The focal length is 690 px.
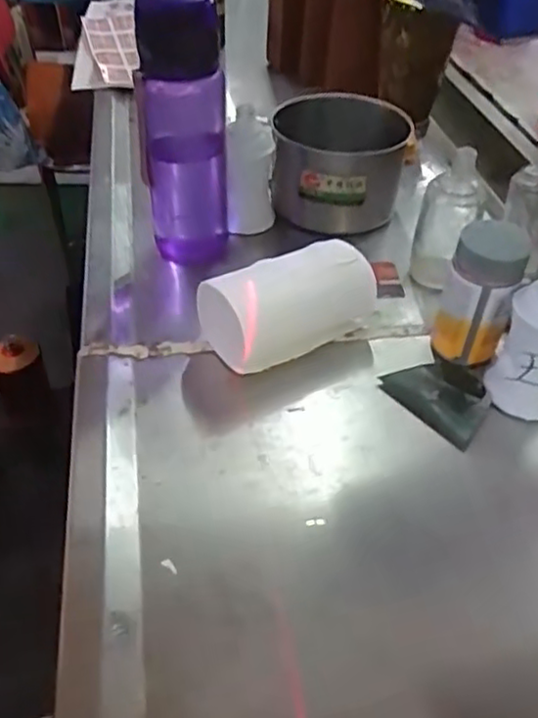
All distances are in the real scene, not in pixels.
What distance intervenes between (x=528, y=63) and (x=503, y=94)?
7.5 centimetres

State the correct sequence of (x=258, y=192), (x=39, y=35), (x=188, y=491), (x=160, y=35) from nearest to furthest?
1. (x=188, y=491)
2. (x=160, y=35)
3. (x=258, y=192)
4. (x=39, y=35)

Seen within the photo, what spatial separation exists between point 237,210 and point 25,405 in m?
0.814

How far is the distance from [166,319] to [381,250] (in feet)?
0.767

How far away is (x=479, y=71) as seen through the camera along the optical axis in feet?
2.860

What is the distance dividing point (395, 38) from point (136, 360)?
508 millimetres

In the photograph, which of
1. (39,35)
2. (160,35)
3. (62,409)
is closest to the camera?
(160,35)

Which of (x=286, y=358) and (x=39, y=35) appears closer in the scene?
(x=286, y=358)

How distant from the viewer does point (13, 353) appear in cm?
112.1

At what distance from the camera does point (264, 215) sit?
67.6cm

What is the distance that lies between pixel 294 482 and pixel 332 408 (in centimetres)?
7.9

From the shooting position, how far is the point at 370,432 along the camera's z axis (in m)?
0.502

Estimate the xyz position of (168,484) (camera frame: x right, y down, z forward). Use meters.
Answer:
(-0.067, 0.083, 0.458)

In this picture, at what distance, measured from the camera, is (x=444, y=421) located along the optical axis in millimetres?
506

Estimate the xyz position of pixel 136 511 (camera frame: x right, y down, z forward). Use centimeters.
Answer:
(-8.5, 9.8, 44.4)

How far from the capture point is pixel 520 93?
0.852 m

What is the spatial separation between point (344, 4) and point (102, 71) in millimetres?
344

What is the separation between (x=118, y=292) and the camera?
0.697 meters

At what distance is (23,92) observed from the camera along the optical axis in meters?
1.572

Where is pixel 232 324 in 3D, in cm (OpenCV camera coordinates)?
(-2.9, -2.7, 53.9)

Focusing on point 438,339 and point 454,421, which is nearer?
point 454,421

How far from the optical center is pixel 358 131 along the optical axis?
702mm

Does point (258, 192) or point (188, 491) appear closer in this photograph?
point (188, 491)
